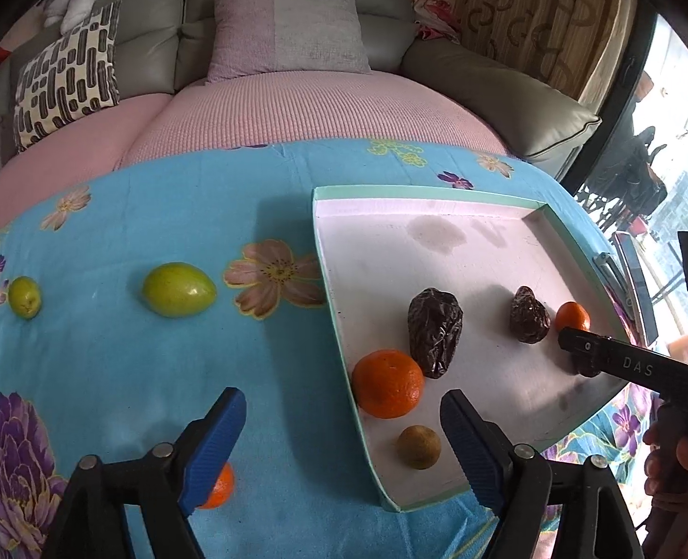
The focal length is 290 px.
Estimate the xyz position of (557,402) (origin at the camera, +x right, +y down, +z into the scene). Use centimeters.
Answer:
(17.4, 9.3, 17.1)

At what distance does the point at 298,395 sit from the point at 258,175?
22.7 centimetres

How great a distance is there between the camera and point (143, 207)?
0.238m

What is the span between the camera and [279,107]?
410 mm

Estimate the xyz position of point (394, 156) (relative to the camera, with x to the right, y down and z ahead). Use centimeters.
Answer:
(6.4, -15.7, 34.2)

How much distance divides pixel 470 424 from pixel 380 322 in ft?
0.392

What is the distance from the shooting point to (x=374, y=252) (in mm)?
233

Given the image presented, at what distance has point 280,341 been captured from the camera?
17.9cm

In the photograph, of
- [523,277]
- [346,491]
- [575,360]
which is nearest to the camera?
[346,491]

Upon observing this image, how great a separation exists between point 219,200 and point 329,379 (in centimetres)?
19.8

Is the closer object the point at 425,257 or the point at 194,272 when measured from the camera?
the point at 194,272

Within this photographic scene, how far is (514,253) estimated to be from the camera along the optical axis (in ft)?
0.866

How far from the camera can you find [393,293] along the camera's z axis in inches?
8.31

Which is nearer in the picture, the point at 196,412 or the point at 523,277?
the point at 196,412

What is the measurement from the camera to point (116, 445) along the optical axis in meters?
0.114

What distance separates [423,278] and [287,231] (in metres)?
0.119

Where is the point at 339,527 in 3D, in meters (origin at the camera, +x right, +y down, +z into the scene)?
(-0.002, 0.132, 0.114)

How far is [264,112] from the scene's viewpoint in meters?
0.397

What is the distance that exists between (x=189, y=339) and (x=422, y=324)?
150mm

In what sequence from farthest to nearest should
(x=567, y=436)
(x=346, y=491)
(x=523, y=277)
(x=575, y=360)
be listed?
1. (x=523, y=277)
2. (x=575, y=360)
3. (x=567, y=436)
4. (x=346, y=491)

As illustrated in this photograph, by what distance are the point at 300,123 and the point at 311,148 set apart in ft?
0.339

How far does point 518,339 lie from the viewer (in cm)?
18.9

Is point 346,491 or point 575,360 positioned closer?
point 346,491
